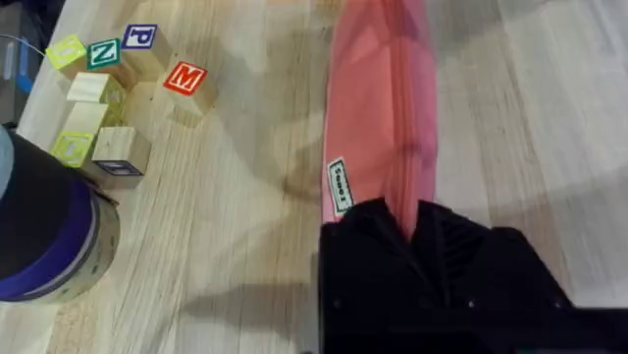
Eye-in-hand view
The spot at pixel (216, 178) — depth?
295 millimeters

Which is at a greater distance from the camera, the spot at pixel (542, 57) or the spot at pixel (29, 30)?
The spot at pixel (29, 30)

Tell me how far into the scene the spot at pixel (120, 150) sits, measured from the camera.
278 millimeters

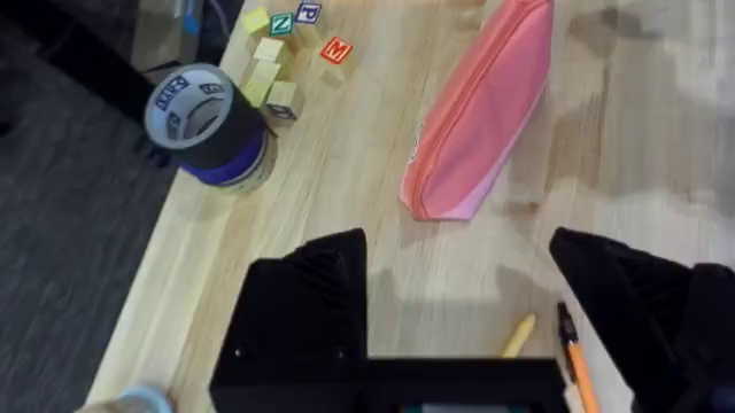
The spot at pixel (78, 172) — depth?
1666 millimeters

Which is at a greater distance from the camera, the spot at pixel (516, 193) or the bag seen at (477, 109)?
The spot at pixel (516, 193)

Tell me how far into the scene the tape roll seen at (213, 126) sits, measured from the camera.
386 millimeters

